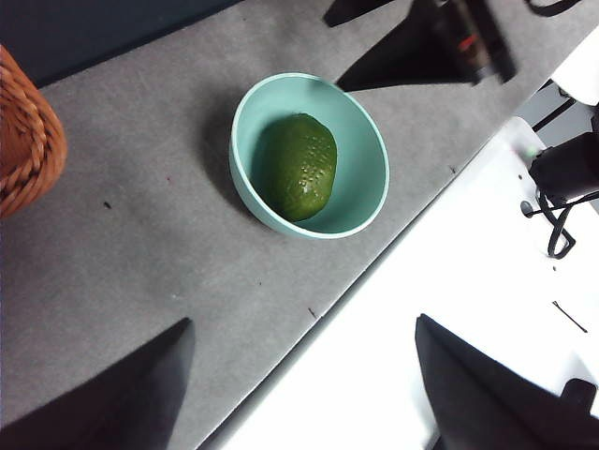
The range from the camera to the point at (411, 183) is forty centimetres.
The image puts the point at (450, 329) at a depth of thirty-seven centimetres.
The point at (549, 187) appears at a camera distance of forty-six centimetres.
